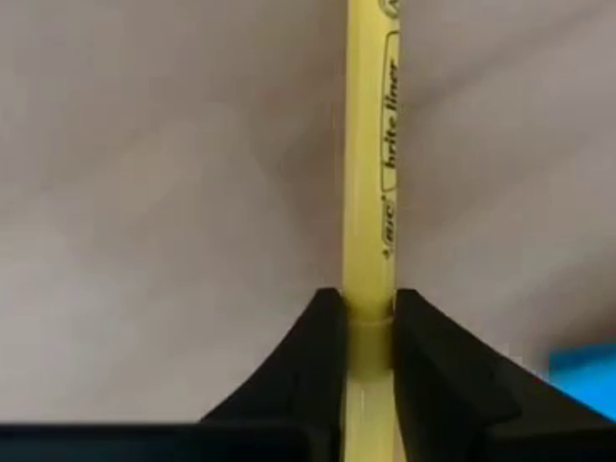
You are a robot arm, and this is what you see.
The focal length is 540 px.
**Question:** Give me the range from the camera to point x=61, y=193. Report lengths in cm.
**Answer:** Approx. 10.7 cm.

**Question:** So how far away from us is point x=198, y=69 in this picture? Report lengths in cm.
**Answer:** Approx. 10.1 cm.

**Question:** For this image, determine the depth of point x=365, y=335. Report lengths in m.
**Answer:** Approx. 0.096 m.

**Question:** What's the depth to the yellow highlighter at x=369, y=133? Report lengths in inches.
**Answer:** Approx. 3.6 in.

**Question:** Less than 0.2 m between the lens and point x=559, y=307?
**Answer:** Yep.

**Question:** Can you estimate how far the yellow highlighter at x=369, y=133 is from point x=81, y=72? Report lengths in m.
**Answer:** Approx. 0.056 m.

